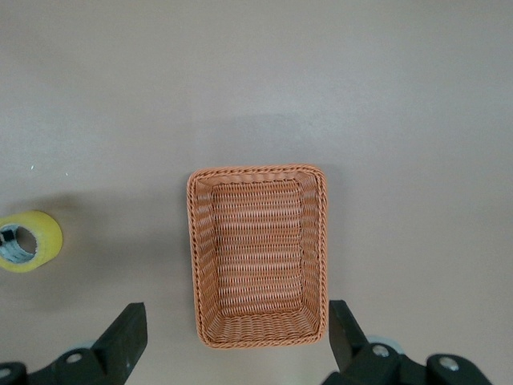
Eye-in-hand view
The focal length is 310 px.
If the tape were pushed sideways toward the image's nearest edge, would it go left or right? left
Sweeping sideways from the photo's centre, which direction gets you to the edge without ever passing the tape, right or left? right
